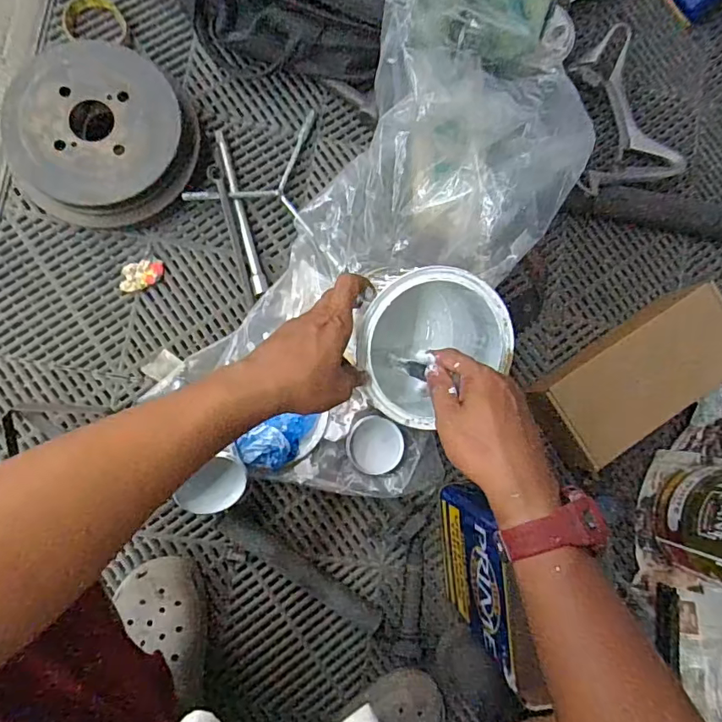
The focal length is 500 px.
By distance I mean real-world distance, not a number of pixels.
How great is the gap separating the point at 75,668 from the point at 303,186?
61.1 centimetres

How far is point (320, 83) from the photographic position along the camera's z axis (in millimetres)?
724

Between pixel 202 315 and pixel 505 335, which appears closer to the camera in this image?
pixel 505 335

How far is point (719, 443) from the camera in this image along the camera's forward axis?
0.73 metres

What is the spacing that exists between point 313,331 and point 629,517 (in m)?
0.59

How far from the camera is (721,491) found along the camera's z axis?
0.61 m

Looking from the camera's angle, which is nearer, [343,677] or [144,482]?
[144,482]

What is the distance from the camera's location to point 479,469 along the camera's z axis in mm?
369

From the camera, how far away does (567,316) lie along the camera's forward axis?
742 millimetres

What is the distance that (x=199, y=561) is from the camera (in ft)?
2.15

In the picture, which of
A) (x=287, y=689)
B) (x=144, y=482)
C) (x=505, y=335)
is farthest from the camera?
(x=287, y=689)

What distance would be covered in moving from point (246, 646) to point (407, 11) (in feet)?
2.61

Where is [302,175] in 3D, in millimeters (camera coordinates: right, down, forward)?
(-86, -270, 723)

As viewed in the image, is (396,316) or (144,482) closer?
(144,482)

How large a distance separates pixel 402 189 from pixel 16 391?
1.878ft

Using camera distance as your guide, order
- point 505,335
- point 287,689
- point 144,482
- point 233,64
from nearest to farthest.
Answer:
point 144,482 < point 505,335 < point 287,689 < point 233,64

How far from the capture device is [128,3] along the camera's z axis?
71.3 cm

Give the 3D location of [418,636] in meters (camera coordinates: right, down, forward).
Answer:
(0.077, 0.366, 0.659)

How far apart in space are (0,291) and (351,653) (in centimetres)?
67.2

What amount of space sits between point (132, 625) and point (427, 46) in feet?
2.55

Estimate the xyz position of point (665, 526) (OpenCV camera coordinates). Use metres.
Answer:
(0.421, 0.228, 0.686)

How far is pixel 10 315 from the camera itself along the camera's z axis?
66.1cm

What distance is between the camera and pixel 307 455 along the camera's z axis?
676 millimetres
